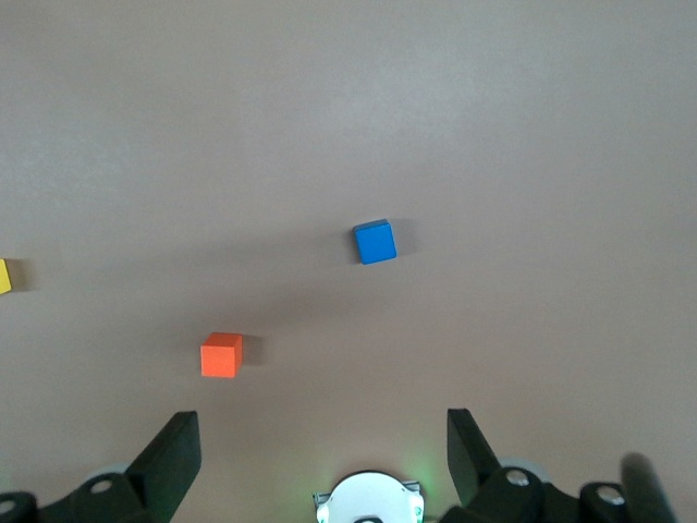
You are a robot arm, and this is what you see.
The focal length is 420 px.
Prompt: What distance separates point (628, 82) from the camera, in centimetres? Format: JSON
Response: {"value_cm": 57.9}

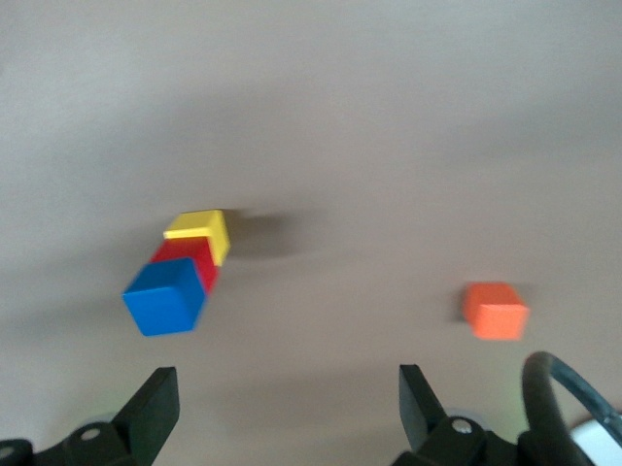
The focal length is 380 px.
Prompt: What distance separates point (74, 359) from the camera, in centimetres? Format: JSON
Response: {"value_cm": 55.0}

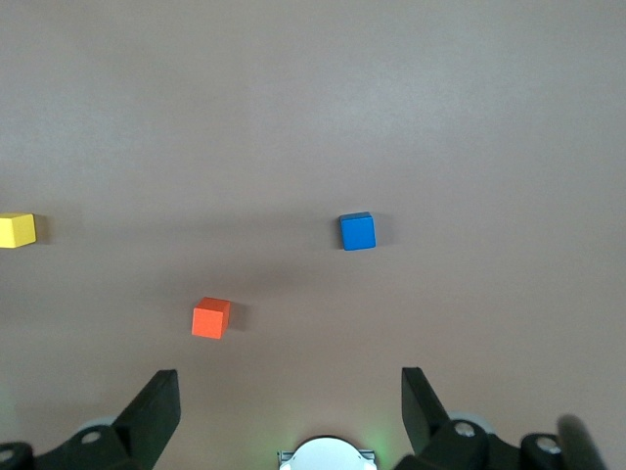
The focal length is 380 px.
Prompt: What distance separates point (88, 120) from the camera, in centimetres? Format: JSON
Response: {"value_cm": 61.1}

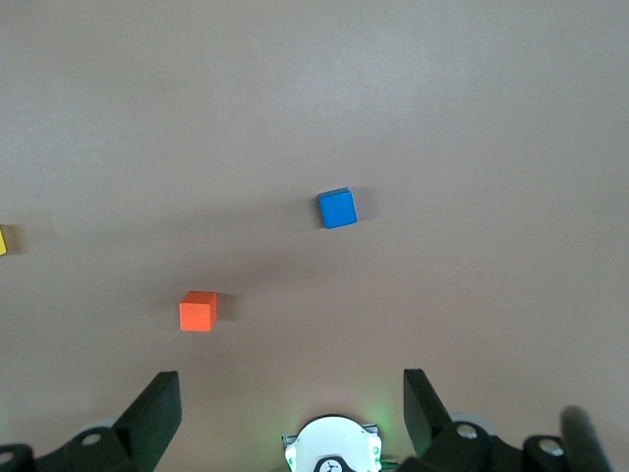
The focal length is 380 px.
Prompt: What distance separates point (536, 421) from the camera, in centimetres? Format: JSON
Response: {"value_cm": 73.9}

